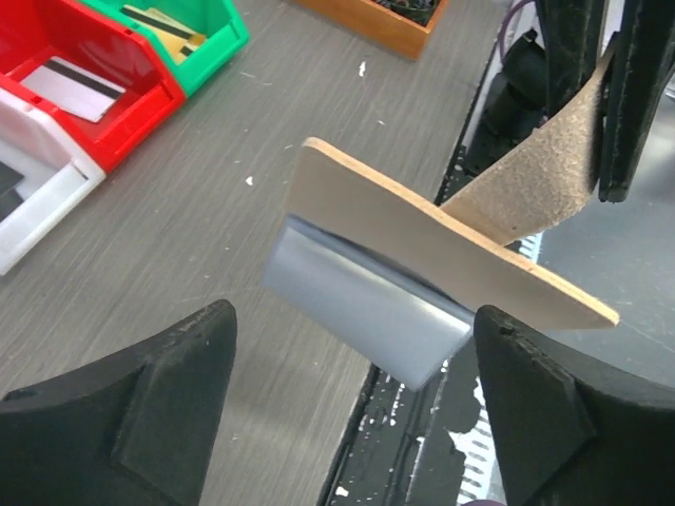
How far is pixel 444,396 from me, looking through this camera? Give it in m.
The camera is 0.42 m from pixel 444,396.

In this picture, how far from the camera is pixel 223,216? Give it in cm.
That's 46 cm.

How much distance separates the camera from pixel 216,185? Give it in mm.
The depth is 478 mm.

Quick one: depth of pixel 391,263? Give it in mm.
149 mm or so.

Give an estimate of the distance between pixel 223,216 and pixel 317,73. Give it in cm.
About 24 cm.

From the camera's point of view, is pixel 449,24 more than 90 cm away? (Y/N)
N

